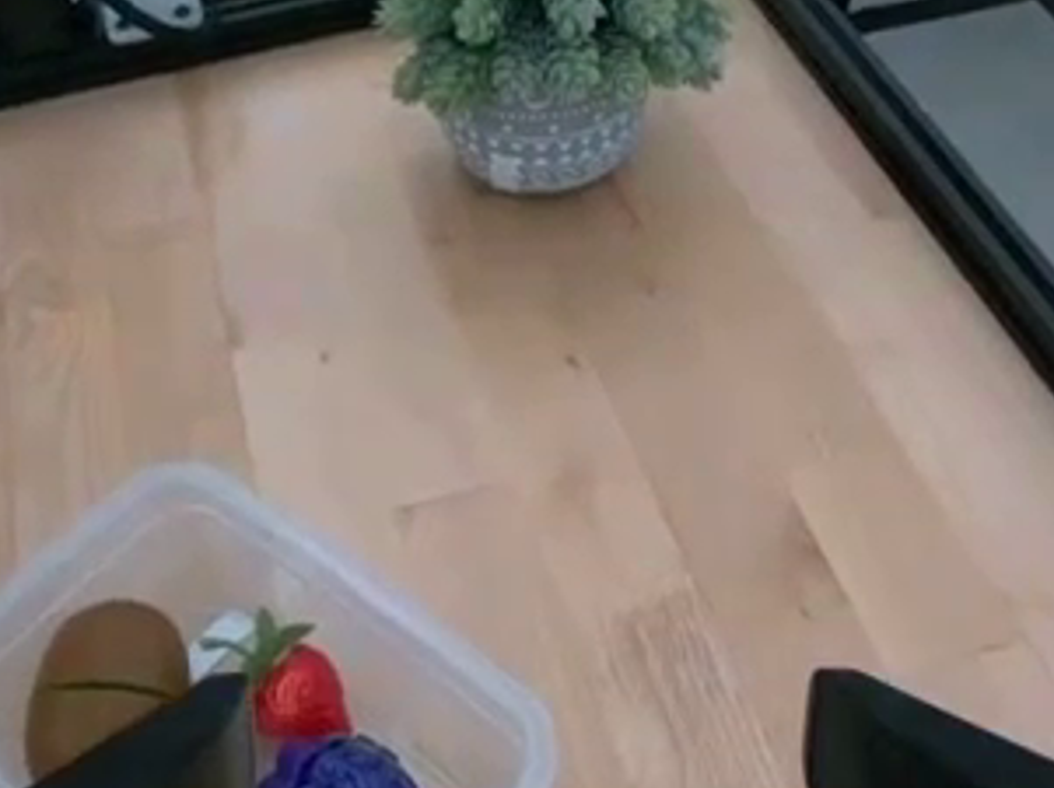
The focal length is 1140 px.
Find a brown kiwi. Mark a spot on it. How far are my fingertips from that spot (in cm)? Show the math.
Where the fingertips would meet: pixel (527, 719), depth ≈ 10.9 cm
Brown kiwi: pixel (113, 646), depth ≈ 34.4 cm
Ahead = object depth − fingertip depth = 34.4 − 10.9 = 23.5 cm
Right of the fingertips ≈ -10.3 cm
Down from the fingertips ≈ 1.8 cm
Distance = √(ahead² + right² + down²) = √(23.5² + (-10.3)² + 1.8²) = 25.7 cm
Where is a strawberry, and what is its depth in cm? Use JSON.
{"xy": [299, 712], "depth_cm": 35.0}
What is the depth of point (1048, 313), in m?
0.43
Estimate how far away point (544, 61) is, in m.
0.43
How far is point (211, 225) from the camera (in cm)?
52.1
